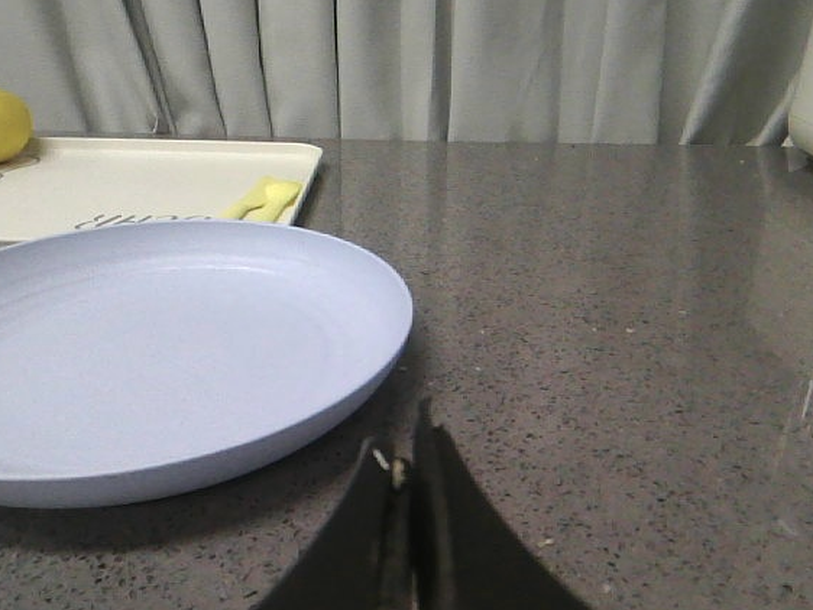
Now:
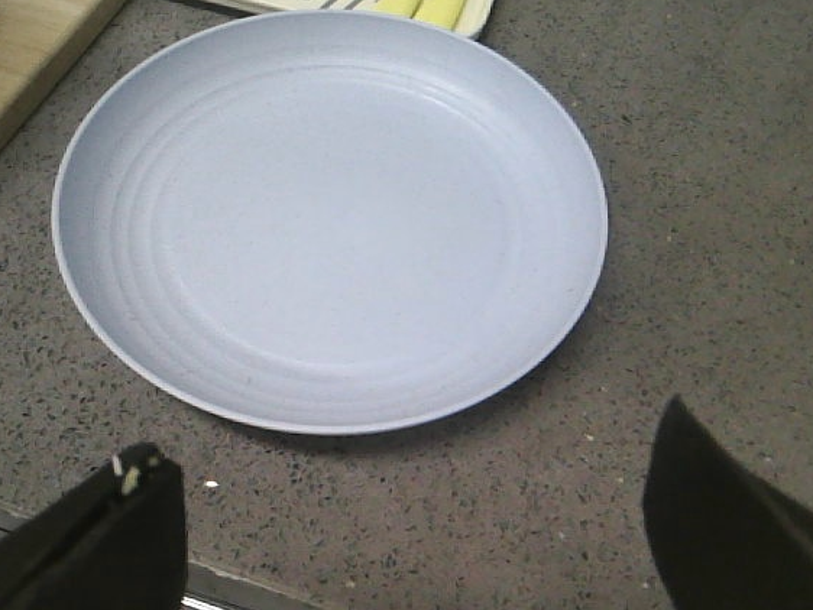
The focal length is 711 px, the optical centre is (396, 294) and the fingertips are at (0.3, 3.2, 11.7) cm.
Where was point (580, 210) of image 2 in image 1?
[395, 317]
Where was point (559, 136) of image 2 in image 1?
[367, 271]
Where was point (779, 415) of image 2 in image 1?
[624, 426]
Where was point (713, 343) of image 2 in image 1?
[545, 389]
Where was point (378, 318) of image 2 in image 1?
[199, 424]
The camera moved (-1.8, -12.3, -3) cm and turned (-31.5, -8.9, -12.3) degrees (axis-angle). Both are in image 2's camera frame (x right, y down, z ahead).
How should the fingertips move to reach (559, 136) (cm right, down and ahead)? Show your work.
In image 1: (367, 271)
Lens distortion: small
Corrected for the turn = (367, 271) rotated by (31.5, 8.9, 12.3) degrees = (541, -167)
Shift in y = -167 − 136 = -303 px
Pixels from centre = -167 − 294 = -461 px
Depth = (focal length × move down − pixels from centre × move ahead) / shift = (711 × (-12.3) − (-461) × (-3)) / (-303) = (-8745.3 − 1383) / (-303) = -10128.3 / (-303) = 33.4 cm
Right of the camera = (x − centre x) × depth / focal length = (559 − 396) × 33.4 / 711 = 7.7 cm
Down from the camera = (y − centre y) × depth / focal length = (136 − 294) × 33.4 / 711 = -7.4 cm
From the fingertips = (right, down, depth) − fingertips = (7.7, -7.4, 33.4) − (0.3, 3.2, 11.7) = (7.4, -10.6, 21.7) cm
Between the fingers? no
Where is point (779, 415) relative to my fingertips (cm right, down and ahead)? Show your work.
In image 1: (624, 426)
Lens distortion: small
Corrected for the turn = (624, 426) rotated by (31.5, 8.9, 12.3) degrees = (773, 85)
Shift in y = 85 − 415 = -330 px
Pixels from centre = 85 − 294 = -209 px
Depth = (focal length × move down − pixels from centre × move ahead) / shift = (711 × (-12.3) − (-209) × (-3)) / (-330) = (-8745.3 − 627) / (-330) = -9372.3 / (-330) = 28.4 cm
Right of the camera ≈ 15.1 cm
Down from the camera ≈ 4.8 cm
From the fingertips = (right, down, depth) − fingertips = (15.1, 4.8, 28.4) − (0.3, 3.2, 11.7) = (14.8, 1.6, 16.7) cm
Between the fingers? no
